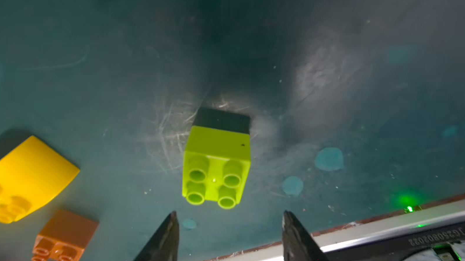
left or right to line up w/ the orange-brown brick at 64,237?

left

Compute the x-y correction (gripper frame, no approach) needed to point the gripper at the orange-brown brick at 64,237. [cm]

left: 11.8 cm; down: 5.3 cm

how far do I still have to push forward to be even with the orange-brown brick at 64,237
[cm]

2.8 cm

